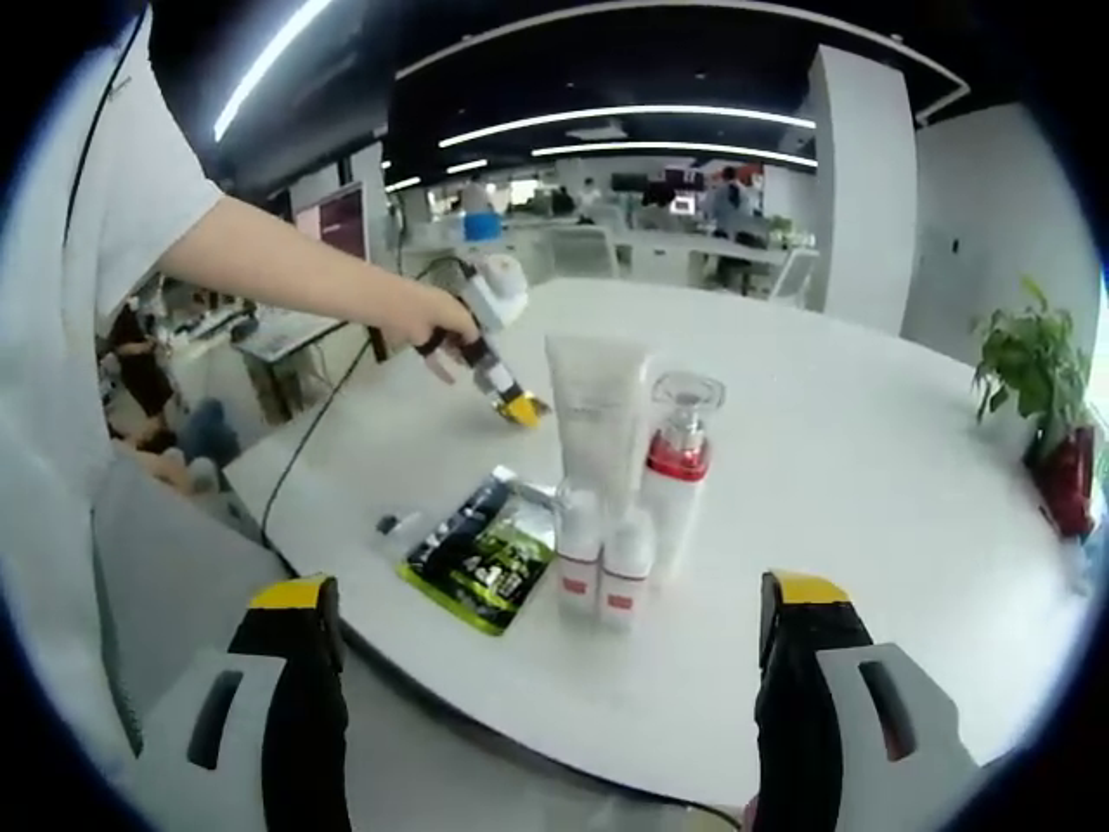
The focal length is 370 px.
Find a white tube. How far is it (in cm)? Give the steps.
Location: (598, 373)
Endpoints: (558, 426), (647, 426)
Apparent size = 647 - 558 = 89 px
Physical size ≈ 5.4 cm
Distance = focal length · physical size / apparent size = 370 · 5.4 / 89 = 22.4 cm
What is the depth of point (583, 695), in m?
0.19
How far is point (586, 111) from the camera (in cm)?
334.6
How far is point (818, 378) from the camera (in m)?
0.53
